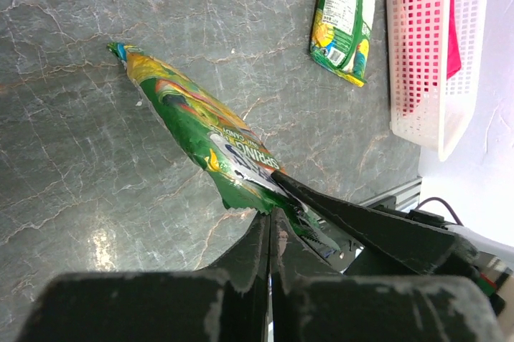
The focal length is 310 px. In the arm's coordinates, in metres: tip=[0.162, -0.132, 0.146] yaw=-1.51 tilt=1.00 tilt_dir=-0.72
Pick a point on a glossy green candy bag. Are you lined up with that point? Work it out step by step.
Glossy green candy bag: at (217, 140)
Spot straight below the gripper: (135, 168)
Gap right in the image ~ -0.010 m, after correcting for the viewing angle (in raw pixels, the point is right of the landing spot)
Gap up in the image ~ 0.034 m
Image right, in the arm's axes = (cos(yaw), sin(yaw)) = (cos(-1.51), sin(-1.51)) = (0.061, -0.998)
Image up, in the arm's axes = (-sin(yaw), cos(yaw)) = (0.998, 0.061)
Move = gap right * image right + gap up * image up = -0.010 * (0.061, -0.998) + 0.034 * (0.998, 0.061) = (0.033, 0.012) m
New position = tip + move = (0.162, -0.132) + (0.033, 0.012) = (0.195, -0.120) m
Distance to move = sqrt(0.033**2 + 0.012**2) = 0.035 m
Lined up (within 0.02 m)? 0.035 >= 0.02, so no
